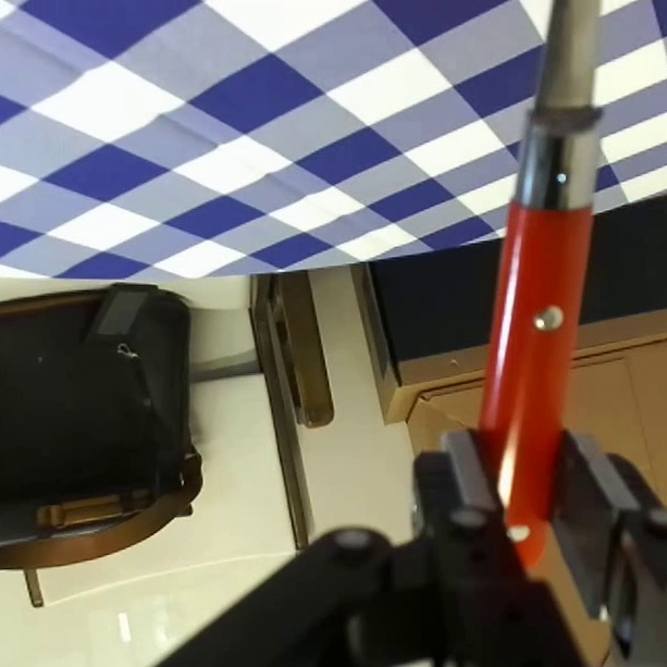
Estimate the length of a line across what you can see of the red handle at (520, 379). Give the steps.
True size ≈ 1.4 cm
Edges: (486, 375), (565, 386)
Apparent size = √((565 - 486)² + (386 - 375)²) = 80 px
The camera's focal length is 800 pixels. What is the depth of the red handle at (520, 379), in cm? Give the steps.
Depth = focal length · true size / apparent size = 800 · 1.4 / 80 = 14.0 cm
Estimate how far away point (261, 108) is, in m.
0.35
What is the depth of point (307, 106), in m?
0.35
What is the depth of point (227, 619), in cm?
10.2
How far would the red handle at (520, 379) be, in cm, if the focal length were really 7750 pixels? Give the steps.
Depth = focal length · true size / apparent size = 7750 · 1.4 / 80 = 135.6 cm
